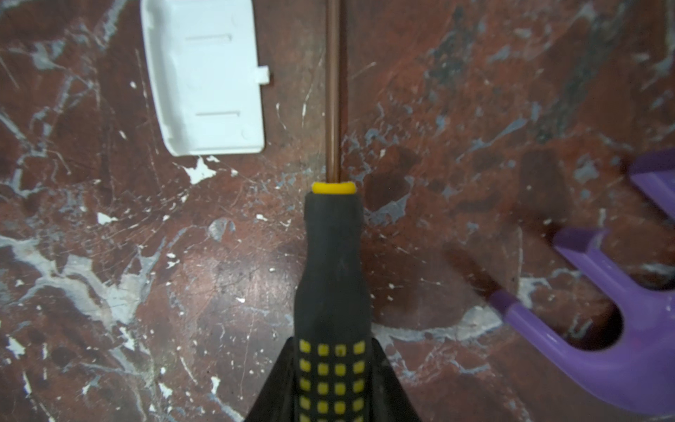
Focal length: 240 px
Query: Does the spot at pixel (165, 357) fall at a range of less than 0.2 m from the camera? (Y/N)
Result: Y
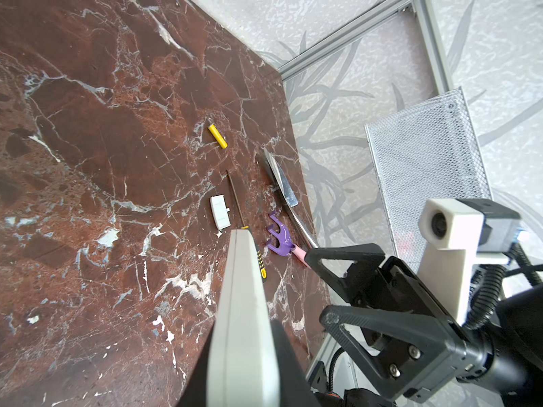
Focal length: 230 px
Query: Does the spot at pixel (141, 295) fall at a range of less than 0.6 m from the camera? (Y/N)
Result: Y
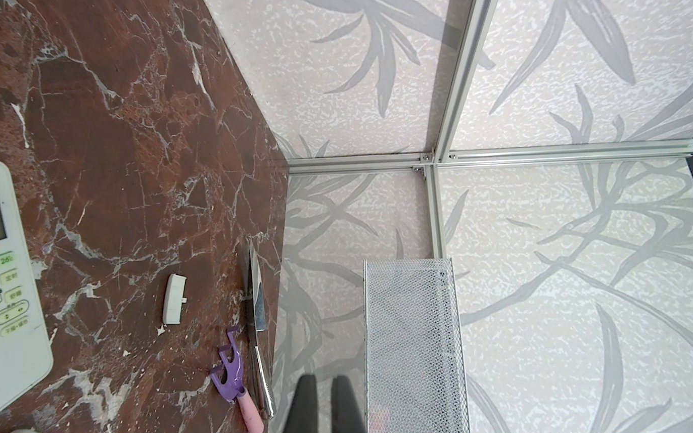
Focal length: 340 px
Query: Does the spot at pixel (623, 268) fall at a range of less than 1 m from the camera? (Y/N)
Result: Y
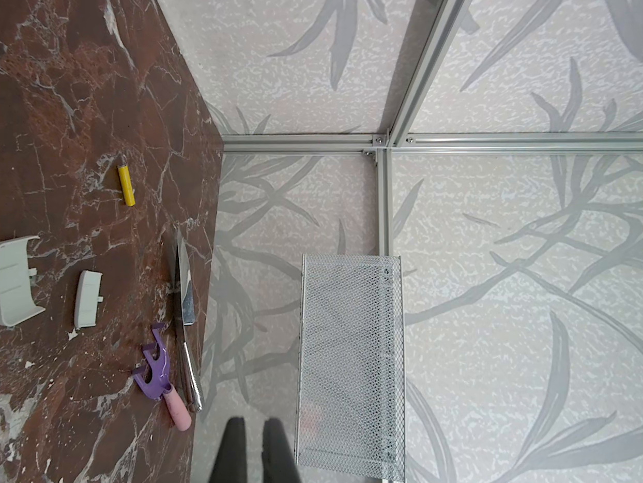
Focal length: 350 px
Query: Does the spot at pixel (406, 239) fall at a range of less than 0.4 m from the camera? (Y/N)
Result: N
